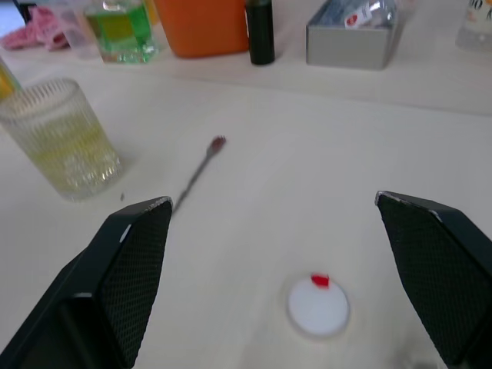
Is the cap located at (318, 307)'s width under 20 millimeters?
No
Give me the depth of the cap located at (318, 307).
Approximately 18.2 centimeters
